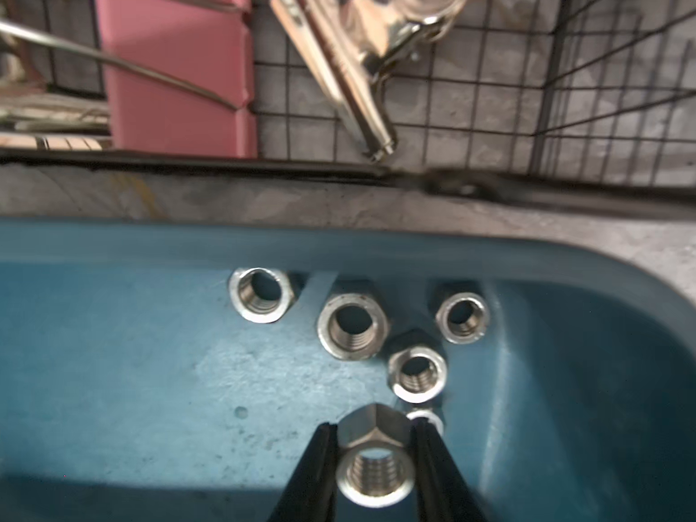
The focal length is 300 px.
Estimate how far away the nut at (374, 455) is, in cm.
8.3
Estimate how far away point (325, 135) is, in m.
0.099
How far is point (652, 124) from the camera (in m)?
0.102
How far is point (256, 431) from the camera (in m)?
0.127
